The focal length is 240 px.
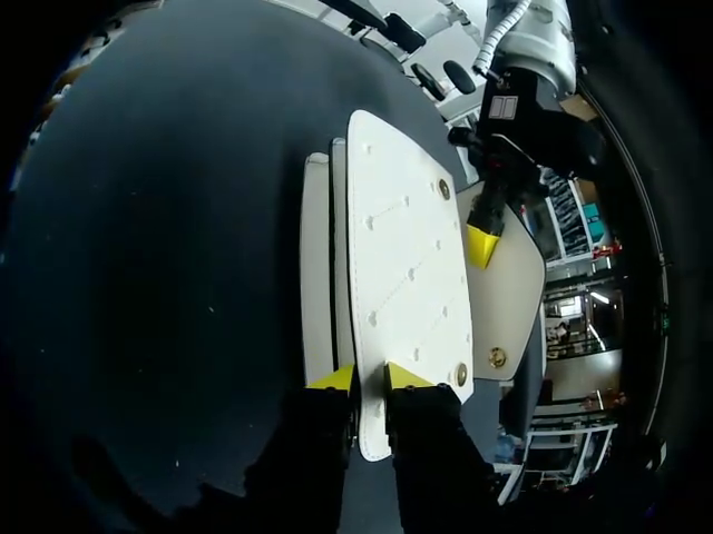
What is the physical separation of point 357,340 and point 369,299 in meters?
0.020

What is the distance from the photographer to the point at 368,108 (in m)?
0.270

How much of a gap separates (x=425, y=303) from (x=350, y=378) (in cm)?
7.0

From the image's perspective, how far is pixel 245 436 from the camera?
0.345 feet

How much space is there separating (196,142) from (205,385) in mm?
159

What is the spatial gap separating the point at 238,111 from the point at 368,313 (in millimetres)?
189

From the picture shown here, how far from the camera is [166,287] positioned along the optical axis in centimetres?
9.4

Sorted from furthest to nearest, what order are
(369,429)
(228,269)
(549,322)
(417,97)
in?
(549,322) → (417,97) → (228,269) → (369,429)

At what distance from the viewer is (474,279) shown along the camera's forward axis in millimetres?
212

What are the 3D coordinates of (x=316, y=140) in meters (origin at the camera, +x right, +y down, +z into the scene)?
(-0.050, -0.129, 0.193)

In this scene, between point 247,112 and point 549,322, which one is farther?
point 549,322

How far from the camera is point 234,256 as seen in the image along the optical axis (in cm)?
12.8

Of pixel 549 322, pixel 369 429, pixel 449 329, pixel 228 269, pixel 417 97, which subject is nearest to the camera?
pixel 369 429

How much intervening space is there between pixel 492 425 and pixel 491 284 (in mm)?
405

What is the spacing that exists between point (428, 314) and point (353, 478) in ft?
0.520

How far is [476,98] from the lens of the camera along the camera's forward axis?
244.1 centimetres

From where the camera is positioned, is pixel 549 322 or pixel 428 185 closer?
pixel 428 185

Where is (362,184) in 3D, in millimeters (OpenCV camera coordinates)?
(-4, -49, 118)

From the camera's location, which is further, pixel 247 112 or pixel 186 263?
pixel 247 112

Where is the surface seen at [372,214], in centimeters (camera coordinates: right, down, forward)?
(0.1, -3.2, 12.0)

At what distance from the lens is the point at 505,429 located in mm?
813

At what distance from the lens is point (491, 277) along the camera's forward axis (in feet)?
0.644

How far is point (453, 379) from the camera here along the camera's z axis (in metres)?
0.156
